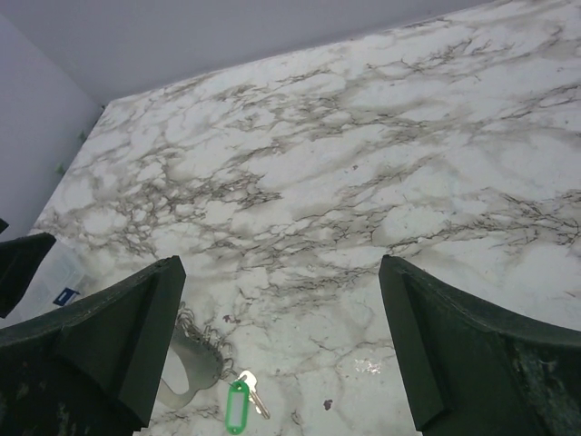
More than 1000 mm between the camera and the spot at 260,111? -> No
Range to the spot at 14,276? -> 323 mm
Say the depth of the spot at 524,126. -> 395 mm
